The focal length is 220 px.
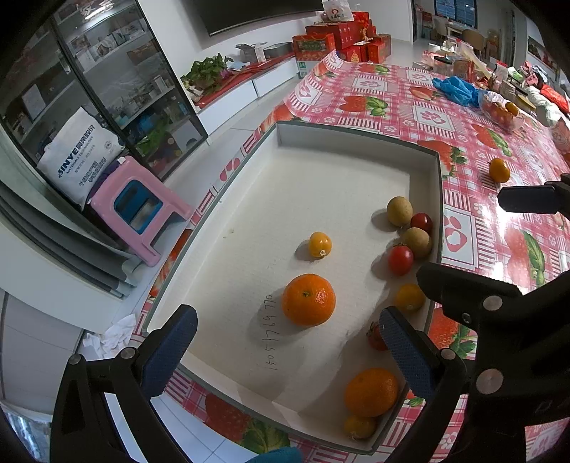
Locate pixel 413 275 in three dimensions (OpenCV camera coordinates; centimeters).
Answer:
(11.0, 2.8, 16.8)

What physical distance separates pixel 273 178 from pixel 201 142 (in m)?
1.356

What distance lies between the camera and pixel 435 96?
31.4 centimetres

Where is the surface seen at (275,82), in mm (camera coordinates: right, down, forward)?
(-103, -1366, 1498)

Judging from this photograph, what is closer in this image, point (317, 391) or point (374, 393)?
point (374, 393)

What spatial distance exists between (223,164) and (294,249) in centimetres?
117.8

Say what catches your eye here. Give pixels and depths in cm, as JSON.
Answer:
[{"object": "shallow white tray", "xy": [356, 139], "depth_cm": 23.3}, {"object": "yellow tomato", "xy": [410, 297], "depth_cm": 14.6}, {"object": "small yellow-orange kumquat", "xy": [320, 244], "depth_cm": 18.3}, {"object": "brighter red tomato", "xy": [400, 260], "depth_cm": 16.0}, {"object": "large orange", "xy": [308, 299], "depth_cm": 14.5}, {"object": "dark red cherry tomato", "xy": [421, 222], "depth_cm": 17.3}]

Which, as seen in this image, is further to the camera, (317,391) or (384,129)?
(384,129)

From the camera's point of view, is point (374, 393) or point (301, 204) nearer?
point (374, 393)

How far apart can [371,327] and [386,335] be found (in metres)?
0.064

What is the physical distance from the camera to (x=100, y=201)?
2.109 ft

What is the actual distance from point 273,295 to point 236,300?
35 mm

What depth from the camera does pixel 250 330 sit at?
0.573 feet

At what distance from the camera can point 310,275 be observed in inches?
6.27

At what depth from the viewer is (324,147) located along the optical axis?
26.0cm

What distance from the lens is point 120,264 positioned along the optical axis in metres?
0.852

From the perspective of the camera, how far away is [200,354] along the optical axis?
6.73 inches

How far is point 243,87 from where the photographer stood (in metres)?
1.311
